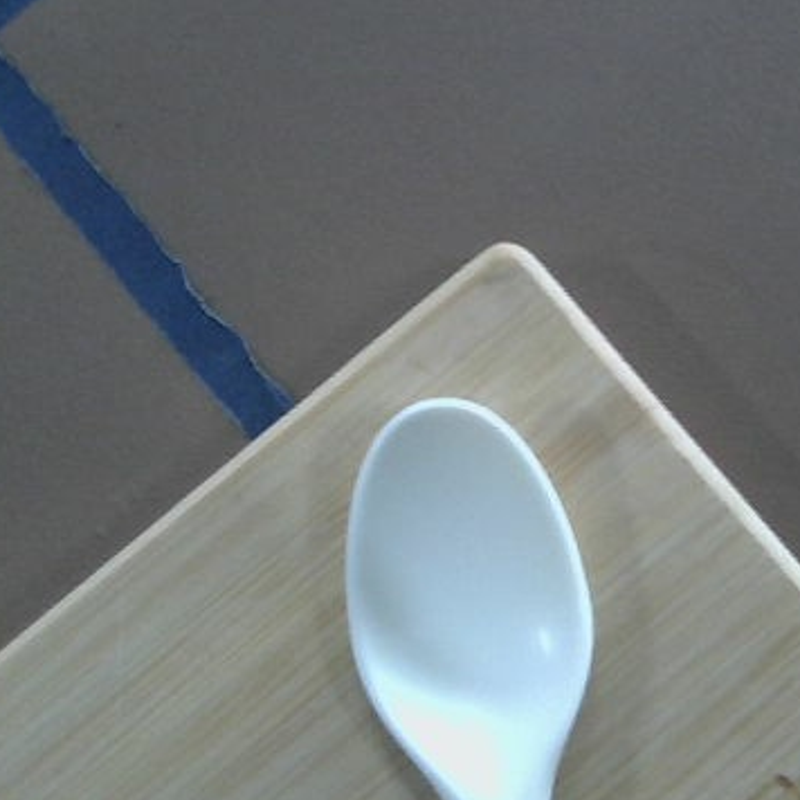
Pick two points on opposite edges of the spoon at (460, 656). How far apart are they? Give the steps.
Physical size ≈ 3.3 cm
Opposite edges: (356, 656), (589, 656)
Size in pixels = 589 − 356 = 233 px
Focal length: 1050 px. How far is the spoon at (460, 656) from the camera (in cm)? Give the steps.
Depth = focal length × physical size / size in pixels = 1050 × 3.3 / 233 = 14.9 cm
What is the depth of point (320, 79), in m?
0.178
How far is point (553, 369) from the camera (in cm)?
15.9
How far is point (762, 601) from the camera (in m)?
0.155
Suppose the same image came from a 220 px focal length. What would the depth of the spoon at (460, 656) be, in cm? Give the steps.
Depth = focal length × physical size / size in pixels = 220 × 3.3 / 233 = 3.1 cm
